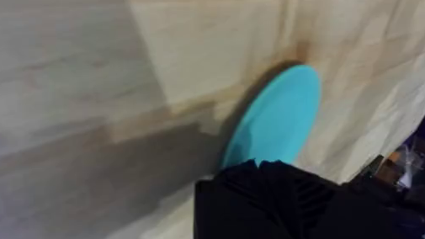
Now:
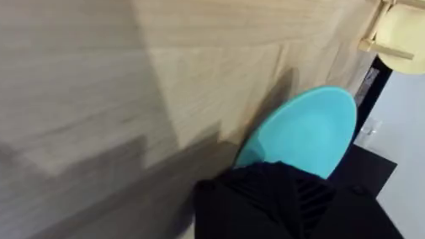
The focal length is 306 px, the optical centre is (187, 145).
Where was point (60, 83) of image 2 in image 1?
[28, 33]
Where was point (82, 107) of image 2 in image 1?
[51, 52]
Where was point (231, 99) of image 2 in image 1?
[221, 53]
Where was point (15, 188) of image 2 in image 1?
[9, 109]
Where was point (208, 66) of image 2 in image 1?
[181, 21]
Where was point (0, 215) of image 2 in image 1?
[1, 127]
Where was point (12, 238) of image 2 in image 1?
[14, 146]
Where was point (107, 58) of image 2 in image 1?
[65, 14]
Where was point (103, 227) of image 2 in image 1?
[95, 154]
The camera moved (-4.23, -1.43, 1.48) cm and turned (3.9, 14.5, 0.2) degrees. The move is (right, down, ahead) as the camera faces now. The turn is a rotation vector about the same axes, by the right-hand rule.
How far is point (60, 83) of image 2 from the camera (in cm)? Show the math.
Same point in image 1: (28, 33)
Lens distortion: small
With the camera's turn undone = (28, 33) rotated by (-3.9, -14.5, -0.2) degrees = (-82, 38)
Disparity in x = -82 - 60 = -142 px
Pixels from centre = -82 - 187 = -269 px
Depth = (focal length · move right - pixels from centre · move ahead) / disparity = (306 · (-4.23) - (-269) · 1.48) / (-142) = (-1294.38 - (-398.12)) / (-142) = -896.26 / (-142) = 6.3 cm
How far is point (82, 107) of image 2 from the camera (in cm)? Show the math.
Same point in image 1: (51, 52)
Lens distortion: small
With the camera's turn undone = (51, 52) rotated by (-3.9, -14.5, -0.2) degrees = (-52, 62)
Disparity in x = -52 - 82 = -134 px
Pixels from centre = -52 - 187 = -239 px
Depth = (focal length · move right - pixels from centre · move ahead) / disparity = (306 · (-4.23) - (-239) · 1.48) / (-134) = (-1294.38 - (-353.72)) / (-134) = -940.66 / (-134) = 7.0 cm
